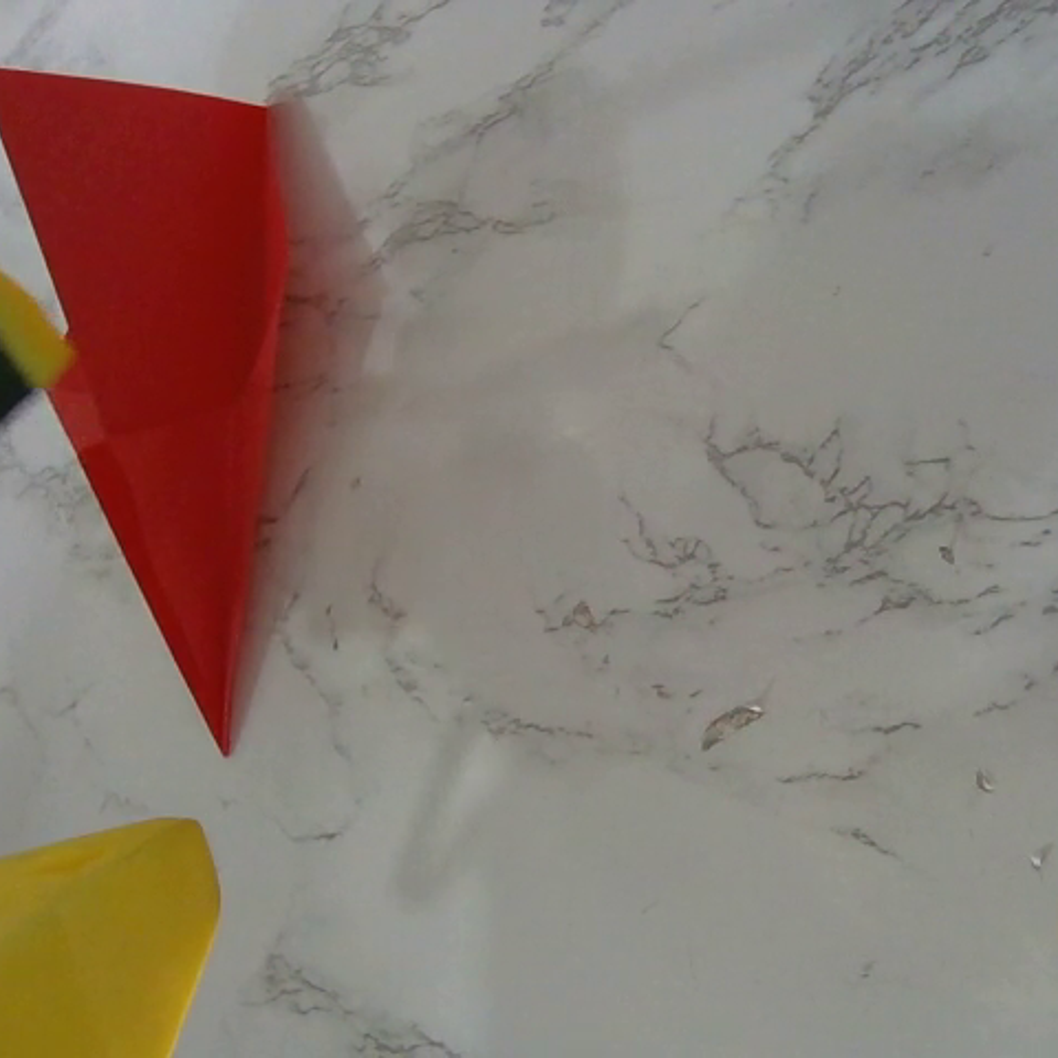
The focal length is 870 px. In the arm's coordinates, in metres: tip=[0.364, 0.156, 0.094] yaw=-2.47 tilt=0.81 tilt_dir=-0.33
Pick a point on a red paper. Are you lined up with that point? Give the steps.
Red paper: at (148, 186)
Where the gripper would land, going straight down: (856, 814)
Gap right in the picture ~ -0.184 m
Gap up in the picture ~ 0.168 m
Picture right, in the arm's axes = (cos(yaw), sin(yaw)) = (cos(-2.47), sin(-2.47)) = (-0.783, -0.622)
Picture up, in the arm's axes = (-sin(yaw), cos(yaw)) = (0.622, -0.783)
Move = gap right * picture right + gap up * picture up = -0.184 * (-0.783, -0.622) + 0.168 * (0.622, -0.783) = (0.249, -0.017) m
Target = tip + move = (0.364, 0.156) + (0.249, -0.017) = (0.613, 0.139) m
Distance to move = sqrt(0.249**2 + (-0.017)**2) = 0.250 m
Lined up (within 0.02 m)? 0.250 >= 0.02, so no
